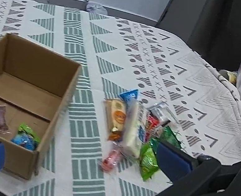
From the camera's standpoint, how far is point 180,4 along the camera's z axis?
1632mm

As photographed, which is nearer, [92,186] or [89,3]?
[92,186]

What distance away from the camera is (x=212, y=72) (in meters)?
0.74

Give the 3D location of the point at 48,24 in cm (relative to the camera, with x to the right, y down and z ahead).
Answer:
(-20.6, -21.5, 62.3)

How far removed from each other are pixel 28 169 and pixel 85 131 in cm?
16.3

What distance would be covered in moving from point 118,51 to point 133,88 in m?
0.14

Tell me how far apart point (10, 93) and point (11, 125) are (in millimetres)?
71

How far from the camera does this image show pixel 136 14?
5.975 ft

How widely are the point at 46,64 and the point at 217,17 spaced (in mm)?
728

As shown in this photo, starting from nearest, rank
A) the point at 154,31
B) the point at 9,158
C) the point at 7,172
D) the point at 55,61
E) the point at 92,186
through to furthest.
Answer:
the point at 9,158 < the point at 7,172 < the point at 92,186 < the point at 55,61 < the point at 154,31

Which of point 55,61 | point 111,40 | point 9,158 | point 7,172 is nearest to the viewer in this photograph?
point 9,158

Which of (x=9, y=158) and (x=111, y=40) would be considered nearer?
(x=9, y=158)

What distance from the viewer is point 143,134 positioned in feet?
1.45

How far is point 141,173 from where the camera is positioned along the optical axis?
413 mm

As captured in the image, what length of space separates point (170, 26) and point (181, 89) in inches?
49.11

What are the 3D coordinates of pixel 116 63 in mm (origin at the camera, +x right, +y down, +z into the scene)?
(-9, -91, 610)

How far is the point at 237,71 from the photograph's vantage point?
0.81 m

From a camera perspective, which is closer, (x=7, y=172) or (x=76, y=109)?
(x=7, y=172)

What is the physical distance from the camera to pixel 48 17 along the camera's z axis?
0.64 metres

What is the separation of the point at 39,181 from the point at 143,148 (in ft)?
0.64

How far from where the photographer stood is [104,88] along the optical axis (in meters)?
0.53

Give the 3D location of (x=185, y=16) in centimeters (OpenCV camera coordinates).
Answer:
(49.3, -58.2, 156.9)

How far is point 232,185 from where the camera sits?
0.07 m
